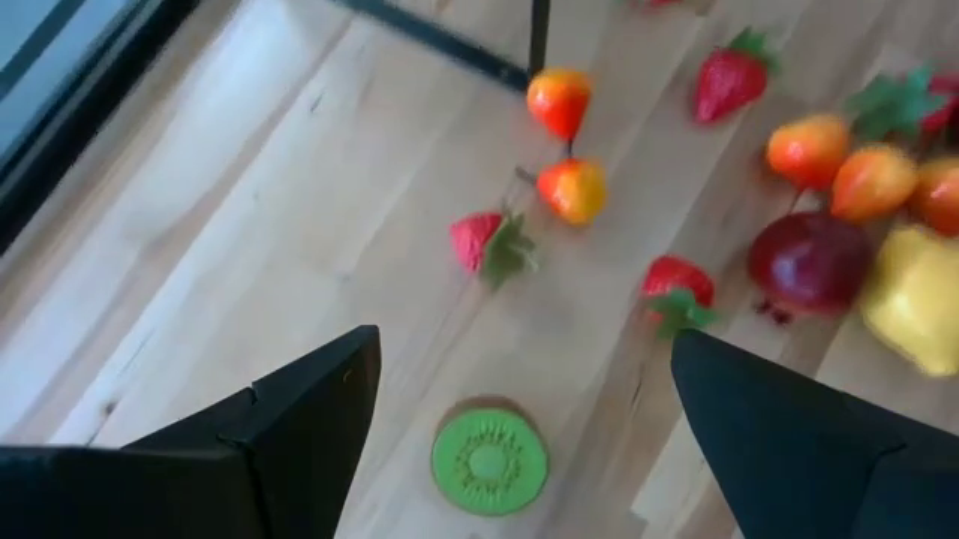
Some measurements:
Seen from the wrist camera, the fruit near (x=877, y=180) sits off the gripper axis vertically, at 2.0 cm up.
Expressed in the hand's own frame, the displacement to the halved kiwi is 0.7 cm left, 8.8 cm down and 6.9 cm forward.
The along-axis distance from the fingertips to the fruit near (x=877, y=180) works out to 13.0 cm.
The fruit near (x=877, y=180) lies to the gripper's right.
